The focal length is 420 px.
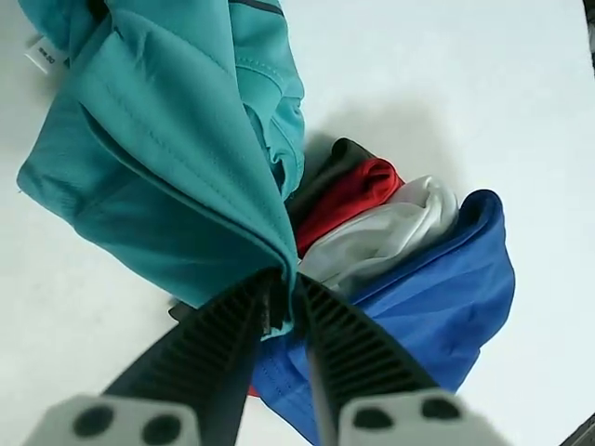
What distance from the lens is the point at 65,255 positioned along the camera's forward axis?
0.767ft

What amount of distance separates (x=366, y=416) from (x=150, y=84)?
0.404ft

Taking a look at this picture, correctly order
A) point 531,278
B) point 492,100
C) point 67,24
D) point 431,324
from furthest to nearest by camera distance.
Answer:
point 531,278 > point 492,100 > point 431,324 > point 67,24

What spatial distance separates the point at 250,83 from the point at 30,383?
21.3 centimetres

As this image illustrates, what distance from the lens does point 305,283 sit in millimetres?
129

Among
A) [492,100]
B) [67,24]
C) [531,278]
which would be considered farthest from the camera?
[531,278]

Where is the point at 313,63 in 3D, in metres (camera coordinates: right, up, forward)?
(0.005, 0.097, 0.255)

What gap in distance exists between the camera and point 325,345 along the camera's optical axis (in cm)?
9.8

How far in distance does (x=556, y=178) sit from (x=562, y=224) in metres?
0.044

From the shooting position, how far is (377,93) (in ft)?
0.900

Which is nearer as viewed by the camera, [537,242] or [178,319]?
[178,319]

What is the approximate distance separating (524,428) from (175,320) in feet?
1.222

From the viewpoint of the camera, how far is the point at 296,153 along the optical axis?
0.745 ft

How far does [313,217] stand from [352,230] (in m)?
0.026

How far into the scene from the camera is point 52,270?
23.4cm

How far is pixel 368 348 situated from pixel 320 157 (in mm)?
189

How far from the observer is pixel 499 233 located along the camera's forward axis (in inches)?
8.95

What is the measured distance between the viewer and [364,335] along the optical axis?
0.101 m

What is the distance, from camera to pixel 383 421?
2.82 inches

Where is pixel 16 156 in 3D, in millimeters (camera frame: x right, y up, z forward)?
(-148, 34, 215)

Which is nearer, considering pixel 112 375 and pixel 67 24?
pixel 67 24

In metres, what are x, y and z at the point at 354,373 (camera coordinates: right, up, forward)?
(0.010, -0.032, 0.089)

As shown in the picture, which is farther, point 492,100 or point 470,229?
point 492,100
